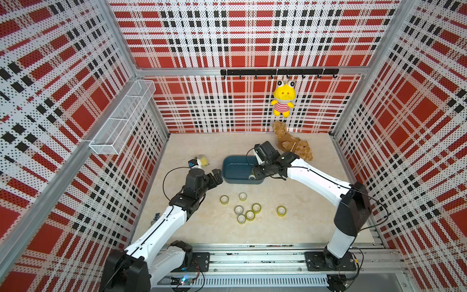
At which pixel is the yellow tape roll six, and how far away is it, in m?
(250, 215), 0.877 m
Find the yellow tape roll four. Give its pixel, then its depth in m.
(256, 207), 0.904 m
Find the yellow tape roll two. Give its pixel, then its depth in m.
(242, 196), 0.939 m
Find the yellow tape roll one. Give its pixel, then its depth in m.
(224, 199), 0.924 m
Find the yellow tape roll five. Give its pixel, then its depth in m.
(241, 219), 0.869 m
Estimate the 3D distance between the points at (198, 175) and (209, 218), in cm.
35.3
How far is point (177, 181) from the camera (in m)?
0.622
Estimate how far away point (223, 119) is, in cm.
121.7
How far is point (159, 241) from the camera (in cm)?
46.7
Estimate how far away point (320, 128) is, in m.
1.249
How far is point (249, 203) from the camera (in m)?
0.923
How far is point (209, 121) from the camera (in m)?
1.226
